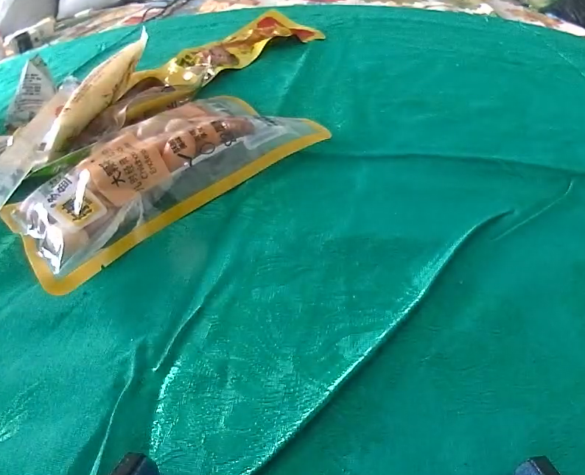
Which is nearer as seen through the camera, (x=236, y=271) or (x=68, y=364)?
(x=68, y=364)

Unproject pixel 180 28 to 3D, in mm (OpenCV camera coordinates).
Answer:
(-133, -252, 489)

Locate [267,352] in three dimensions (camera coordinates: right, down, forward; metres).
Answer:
(-0.008, 0.035, 0.138)

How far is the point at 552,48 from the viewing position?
1.317 feet

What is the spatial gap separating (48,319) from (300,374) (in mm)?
103

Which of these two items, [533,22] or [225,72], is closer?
[225,72]

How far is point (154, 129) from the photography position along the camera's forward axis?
0.692 feet

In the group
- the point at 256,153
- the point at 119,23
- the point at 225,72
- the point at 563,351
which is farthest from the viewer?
the point at 119,23

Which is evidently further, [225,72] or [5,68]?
[5,68]

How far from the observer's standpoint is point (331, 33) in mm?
404

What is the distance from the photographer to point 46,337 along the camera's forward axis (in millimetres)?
151

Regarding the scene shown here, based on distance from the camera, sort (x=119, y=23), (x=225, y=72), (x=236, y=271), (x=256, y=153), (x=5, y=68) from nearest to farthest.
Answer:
(x=236, y=271), (x=256, y=153), (x=225, y=72), (x=5, y=68), (x=119, y=23)

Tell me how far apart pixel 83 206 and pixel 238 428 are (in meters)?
0.113

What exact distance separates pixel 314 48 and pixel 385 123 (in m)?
0.155

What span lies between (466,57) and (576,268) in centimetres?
25.8

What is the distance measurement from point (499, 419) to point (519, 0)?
128.8 cm

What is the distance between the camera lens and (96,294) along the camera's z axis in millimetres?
165

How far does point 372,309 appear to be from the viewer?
14.7cm

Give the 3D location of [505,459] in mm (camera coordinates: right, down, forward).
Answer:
(58, 59, 103)

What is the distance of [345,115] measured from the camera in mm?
258

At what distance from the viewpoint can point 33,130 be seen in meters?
0.234

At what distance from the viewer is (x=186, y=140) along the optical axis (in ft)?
0.661

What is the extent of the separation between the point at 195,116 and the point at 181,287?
103mm
